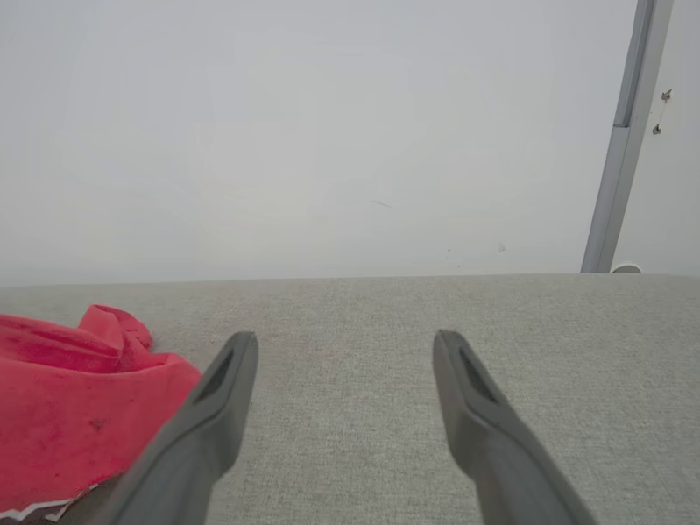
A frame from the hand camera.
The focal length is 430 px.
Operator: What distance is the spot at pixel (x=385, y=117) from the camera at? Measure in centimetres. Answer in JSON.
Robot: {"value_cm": 49.4}
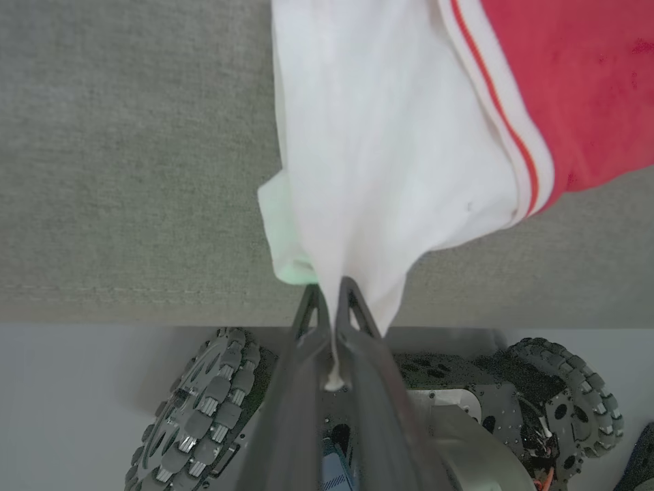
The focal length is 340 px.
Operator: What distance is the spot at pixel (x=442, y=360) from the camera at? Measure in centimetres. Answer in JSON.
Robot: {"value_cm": 47.9}
